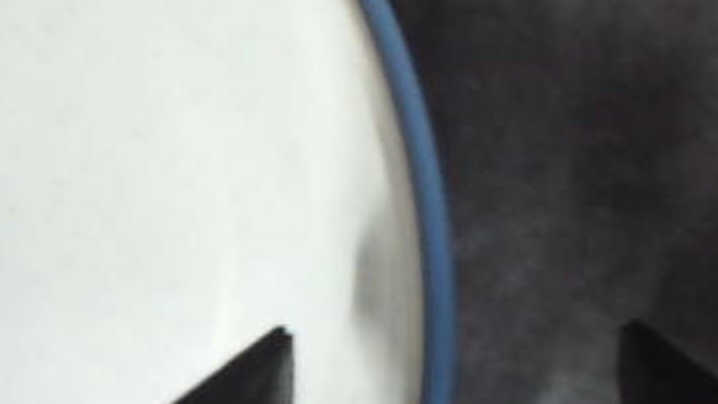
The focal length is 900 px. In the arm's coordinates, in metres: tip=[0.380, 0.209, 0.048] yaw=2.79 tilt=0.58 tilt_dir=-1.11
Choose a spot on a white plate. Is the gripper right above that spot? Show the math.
White plate: at (59, 123)
Where the gripper would land: (459, 355)
Error right in the picture: about -0.073 m
Error up in the picture: about 0.032 m
Picture right, in the arm's axes = (cos(yaw), sin(yaw)) = (cos(2.79), sin(2.79)) = (-0.939, 0.344)
Picture up, in the arm's axes = (-sin(yaw), cos(yaw)) = (-0.344, -0.939)
Move = error right * picture right + error up * picture up = -0.073 * (-0.939, 0.344) + 0.032 * (-0.344, -0.939) = (0.058, -0.055) m
New position = tip + move = (0.380, 0.209) + (0.058, -0.055) = (0.438, 0.154) m
Distance to move = sqrt(0.058^2 + (-0.055)^2) = 0.080 m
Lined up (within 0.02 m)? 0.080 >= 0.02, so no
